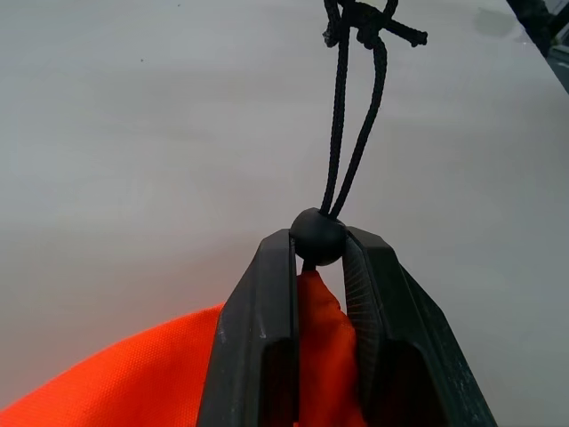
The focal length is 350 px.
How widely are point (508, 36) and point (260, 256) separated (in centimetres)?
37.1

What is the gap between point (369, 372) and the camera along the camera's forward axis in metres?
0.07

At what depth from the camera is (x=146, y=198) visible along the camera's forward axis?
144mm

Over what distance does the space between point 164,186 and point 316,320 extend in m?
0.10

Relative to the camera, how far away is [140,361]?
0.278 ft

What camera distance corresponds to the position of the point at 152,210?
0.14 m

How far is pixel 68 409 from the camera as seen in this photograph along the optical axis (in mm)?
78

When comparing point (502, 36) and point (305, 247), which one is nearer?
point (305, 247)

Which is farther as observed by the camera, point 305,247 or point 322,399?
point 305,247

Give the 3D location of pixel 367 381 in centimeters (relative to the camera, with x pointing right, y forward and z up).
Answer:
(1.6, 6.6, -3.1)

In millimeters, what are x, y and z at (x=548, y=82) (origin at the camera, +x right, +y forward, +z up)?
(218, 285, 110)

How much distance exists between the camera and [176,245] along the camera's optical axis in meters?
0.13

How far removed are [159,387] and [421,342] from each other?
6.2cm

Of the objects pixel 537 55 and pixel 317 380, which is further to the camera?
pixel 537 55

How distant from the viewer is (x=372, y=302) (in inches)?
2.63

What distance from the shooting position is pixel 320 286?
91 millimetres
